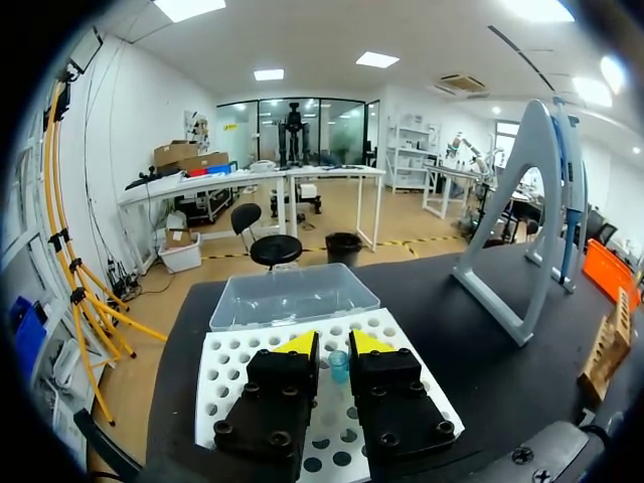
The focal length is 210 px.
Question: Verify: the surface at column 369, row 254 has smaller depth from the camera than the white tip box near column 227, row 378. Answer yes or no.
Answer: no

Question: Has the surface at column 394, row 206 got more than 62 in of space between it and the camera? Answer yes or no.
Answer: yes

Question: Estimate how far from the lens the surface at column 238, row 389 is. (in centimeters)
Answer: 8.5 cm

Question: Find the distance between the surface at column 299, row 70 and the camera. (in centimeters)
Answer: 315.1 cm

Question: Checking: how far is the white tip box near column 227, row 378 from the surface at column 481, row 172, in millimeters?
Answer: 3143 mm

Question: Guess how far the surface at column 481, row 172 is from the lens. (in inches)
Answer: 86.7 in

